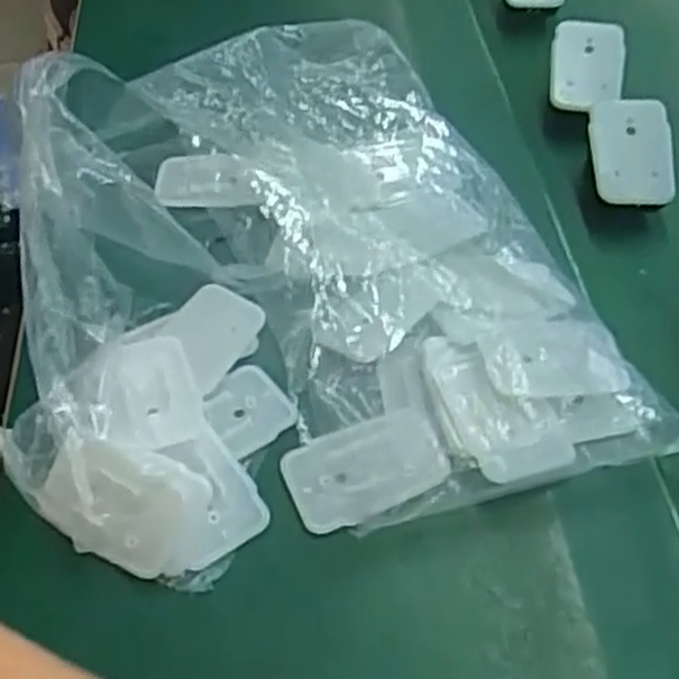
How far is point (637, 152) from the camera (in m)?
0.484
